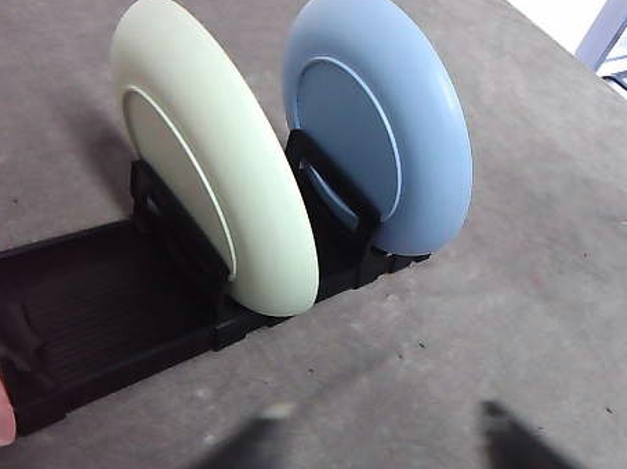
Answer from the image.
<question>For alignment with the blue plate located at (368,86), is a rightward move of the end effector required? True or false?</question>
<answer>false</answer>
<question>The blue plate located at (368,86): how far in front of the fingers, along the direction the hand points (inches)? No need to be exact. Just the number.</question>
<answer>12</answer>
